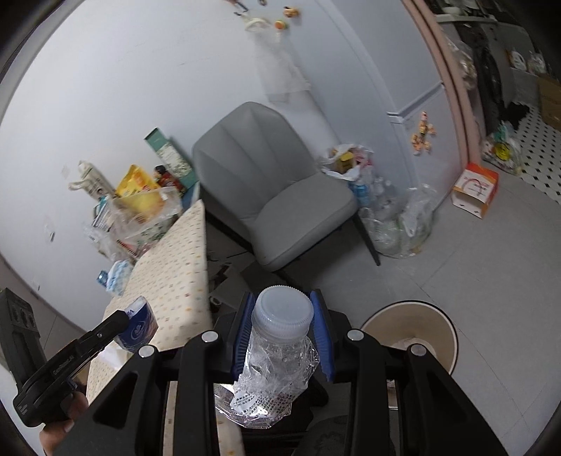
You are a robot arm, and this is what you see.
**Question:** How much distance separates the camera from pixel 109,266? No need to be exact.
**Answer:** 110 centimetres

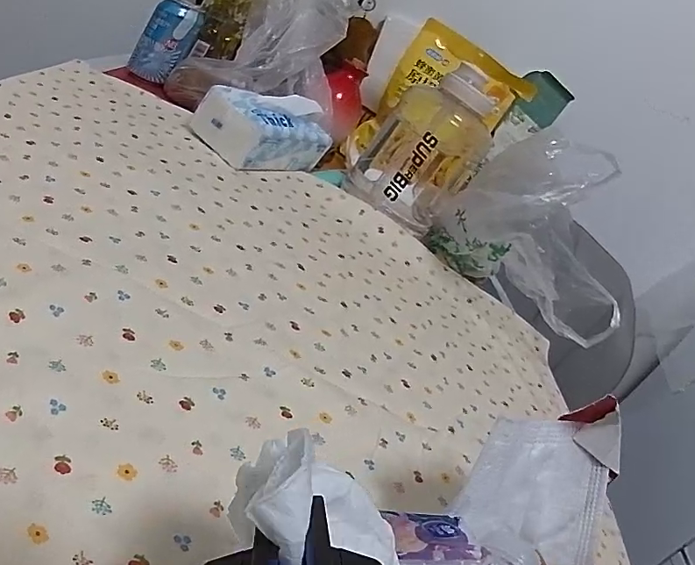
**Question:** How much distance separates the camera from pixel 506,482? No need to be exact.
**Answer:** 23 centimetres

